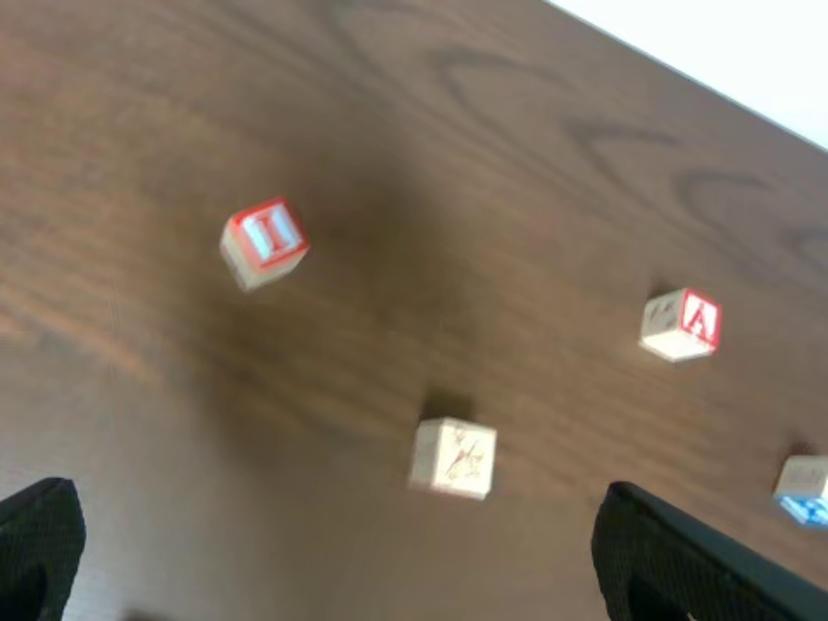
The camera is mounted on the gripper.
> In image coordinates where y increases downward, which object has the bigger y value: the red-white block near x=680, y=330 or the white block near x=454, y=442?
the white block
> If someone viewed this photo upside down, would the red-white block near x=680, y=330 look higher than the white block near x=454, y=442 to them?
no
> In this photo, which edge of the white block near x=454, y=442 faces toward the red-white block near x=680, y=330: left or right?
right
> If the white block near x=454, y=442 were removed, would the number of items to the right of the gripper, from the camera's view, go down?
yes
